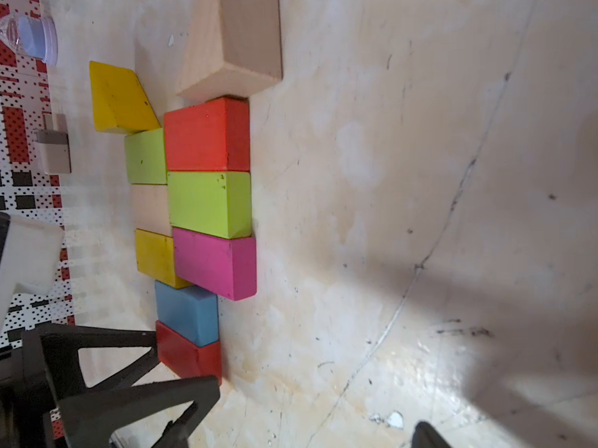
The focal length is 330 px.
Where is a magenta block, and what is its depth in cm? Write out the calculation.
Position in the image: (217, 264)
Edge pixels: (211, 290), (217, 237)
Size in the image = √((217 − 211)² + (290 − 237)²) = 53 px
True size ≈ 2.8 cm
Distance from the camera = focal length × true size ÷ size in the image = 330 × 2.8 ÷ 53 = 17.4 cm
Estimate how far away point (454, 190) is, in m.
0.099
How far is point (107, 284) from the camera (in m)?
0.354
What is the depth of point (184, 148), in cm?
17.5
